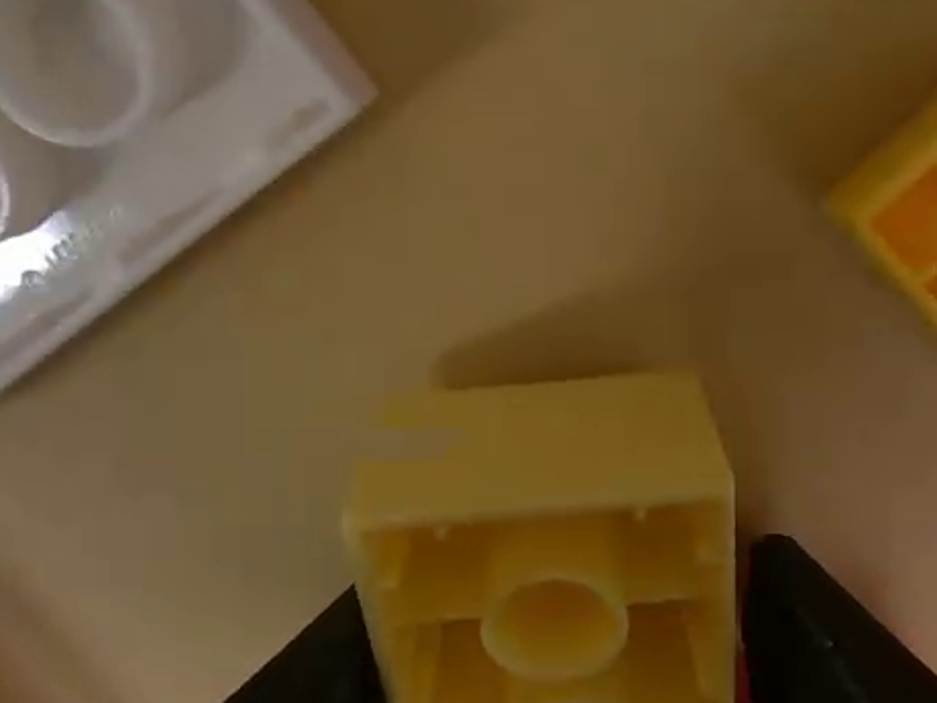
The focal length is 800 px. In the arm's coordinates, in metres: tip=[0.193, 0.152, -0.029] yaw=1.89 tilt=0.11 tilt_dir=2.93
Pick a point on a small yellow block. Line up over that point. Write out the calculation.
Small yellow block: at (553, 461)
Going straight down, the gripper lands at: (587, 593)
Gap right in the image: about -0.004 m
Gap up in the image: about 0.028 m
Image right, in the arm's axes = (cos(yaw), sin(yaw)) = (cos(1.89), sin(1.89)) = (-0.314, 0.949)
Image up, in the arm's axes = (-sin(yaw), cos(yaw)) = (-0.949, -0.314)
Move = gap right * image right + gap up * image up = -0.004 * (-0.314, 0.949) + 0.028 * (-0.949, -0.314) = (-0.025, -0.013) m
New position = tip + move = (0.193, 0.152) + (-0.025, -0.013) = (0.168, 0.139) m
Distance to move = sqrt((-0.025)^2 + (-0.013)^2) = 0.028 m
Lined up before moving (within 0.02 m)? 0.028 >= 0.02, so no
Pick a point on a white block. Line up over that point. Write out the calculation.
White block: at (68, 74)
Going straight down, the gripper lands at: (587, 593)
Gap right in the image: about -0.043 m
Gap up in the image: about 0.062 m
Image right, in the arm's axes = (cos(yaw), sin(yaw)) = (cos(1.89), sin(1.89)) = (-0.314, 0.949)
Image up, in the arm's axes = (-sin(yaw), cos(yaw)) = (-0.949, -0.314)
Move = gap right * image right + gap up * image up = -0.043 * (-0.314, 0.949) + 0.062 * (-0.949, -0.314) = (-0.045, -0.060) m
New position = tip + move = (0.193, 0.152) + (-0.045, -0.060) = (0.148, 0.092) m
Distance to move = sqrt((-0.045)^2 + (-0.060)^2) = 0.075 m
Lined up before moving (within 0.02 m)? 0.075 >= 0.02, so no
